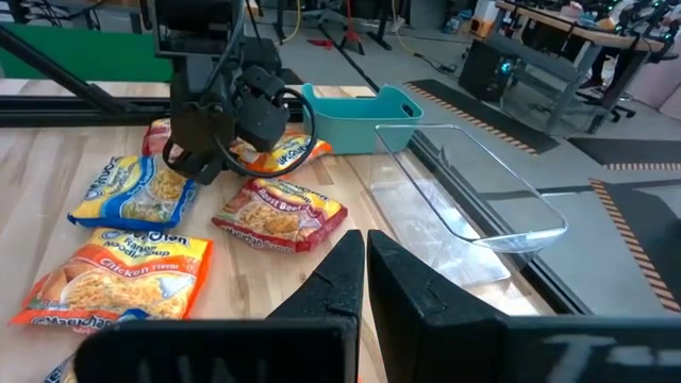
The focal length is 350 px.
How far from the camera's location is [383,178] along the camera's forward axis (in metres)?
0.527

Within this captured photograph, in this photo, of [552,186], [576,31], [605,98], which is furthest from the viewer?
[605,98]

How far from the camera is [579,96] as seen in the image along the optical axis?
3238mm

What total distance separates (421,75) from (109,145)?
370.3 centimetres

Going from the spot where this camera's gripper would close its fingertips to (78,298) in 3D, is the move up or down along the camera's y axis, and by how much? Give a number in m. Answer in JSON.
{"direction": "down", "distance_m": 0.073}

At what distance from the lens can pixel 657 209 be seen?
2.267 metres

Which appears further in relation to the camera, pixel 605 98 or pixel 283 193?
pixel 605 98

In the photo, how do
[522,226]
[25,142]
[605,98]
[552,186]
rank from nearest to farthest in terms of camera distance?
[522,226], [25,142], [552,186], [605,98]

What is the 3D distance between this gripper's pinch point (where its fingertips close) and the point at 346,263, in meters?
0.030

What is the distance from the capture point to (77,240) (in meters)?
0.377

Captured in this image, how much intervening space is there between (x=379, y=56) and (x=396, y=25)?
1104 mm

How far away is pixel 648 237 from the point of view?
78.50 inches

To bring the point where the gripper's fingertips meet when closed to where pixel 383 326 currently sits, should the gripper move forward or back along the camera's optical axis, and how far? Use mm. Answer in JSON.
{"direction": "back", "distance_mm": 25}

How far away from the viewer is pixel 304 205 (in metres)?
0.431

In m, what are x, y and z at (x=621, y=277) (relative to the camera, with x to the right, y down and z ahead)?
(1.410, 0.426, 1.702)

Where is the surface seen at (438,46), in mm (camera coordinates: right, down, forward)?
(1431, -2042, 4879)

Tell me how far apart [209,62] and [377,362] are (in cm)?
31.9

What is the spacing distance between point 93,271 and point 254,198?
18.0 centimetres

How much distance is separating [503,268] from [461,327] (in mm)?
447

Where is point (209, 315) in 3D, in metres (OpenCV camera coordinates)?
(-0.124, 0.120, 0.334)

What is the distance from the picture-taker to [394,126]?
540 millimetres

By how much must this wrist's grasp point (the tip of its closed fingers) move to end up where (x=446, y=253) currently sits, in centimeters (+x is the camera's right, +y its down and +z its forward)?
(10.8, 4.9, 26.8)

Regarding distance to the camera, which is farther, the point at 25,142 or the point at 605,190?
the point at 605,190

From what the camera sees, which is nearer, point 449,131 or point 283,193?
point 283,193

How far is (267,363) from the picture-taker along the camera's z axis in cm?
3.5

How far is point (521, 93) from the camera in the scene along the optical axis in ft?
11.359

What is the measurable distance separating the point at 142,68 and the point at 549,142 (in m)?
2.953
